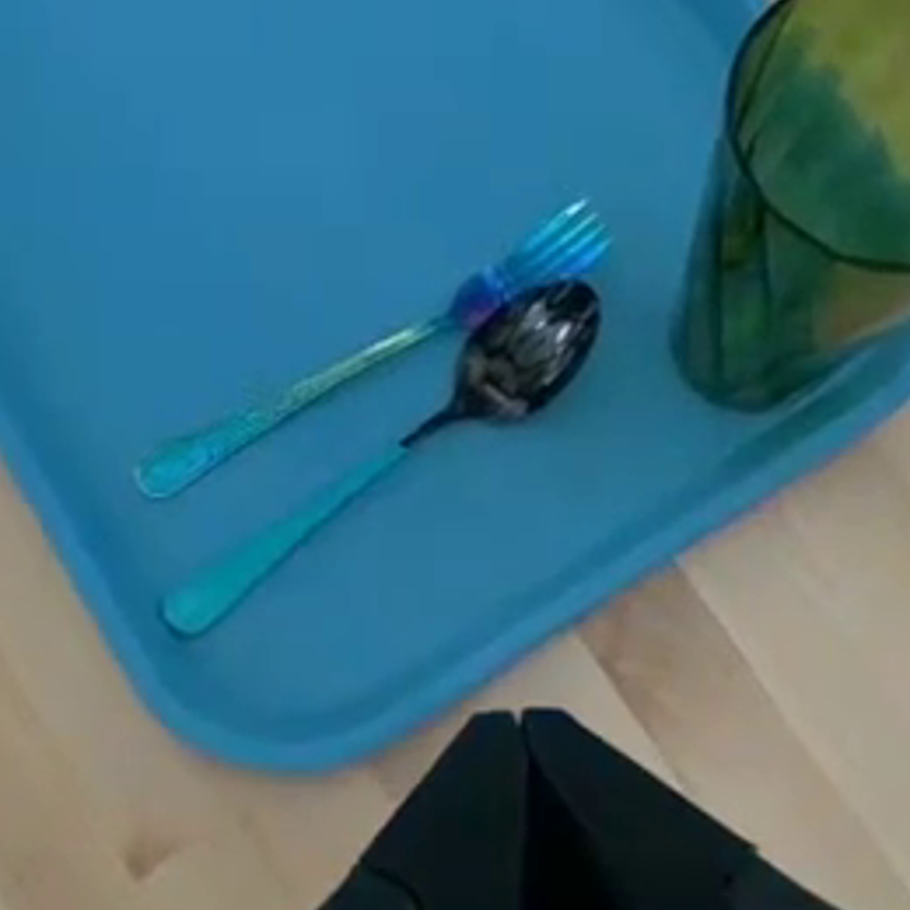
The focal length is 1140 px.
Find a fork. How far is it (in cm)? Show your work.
Location: (554, 257)
Edges: (146, 493), (602, 225)
Apparent span = √((602 - 146)² + (493 - 225)²) = 529 px
Real span ≈ 21.0 cm
Distance from the camera = focal length · real span / apparent span = 1140 · 21.0 / 529 = 45.3 cm
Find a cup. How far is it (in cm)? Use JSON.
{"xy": [897, 120], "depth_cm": 34.9}
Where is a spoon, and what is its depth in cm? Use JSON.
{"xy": [530, 344], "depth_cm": 43.7}
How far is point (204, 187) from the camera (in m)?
0.47
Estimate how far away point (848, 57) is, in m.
0.34
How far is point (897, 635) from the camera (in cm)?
42.7
